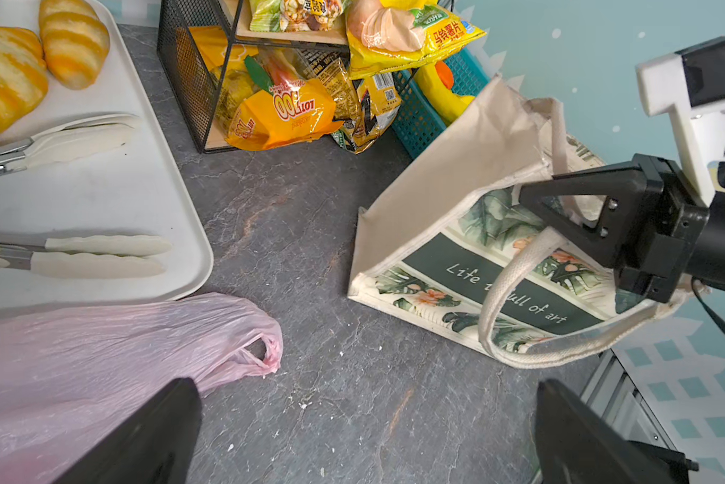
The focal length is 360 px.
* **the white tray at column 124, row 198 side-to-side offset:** left 23.6 centimeters
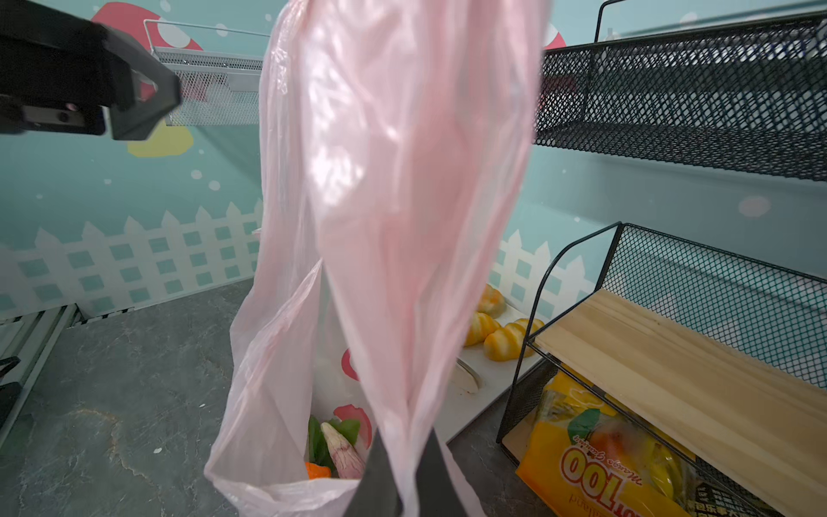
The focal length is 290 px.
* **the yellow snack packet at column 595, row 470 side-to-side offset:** right 17.6 centimeters
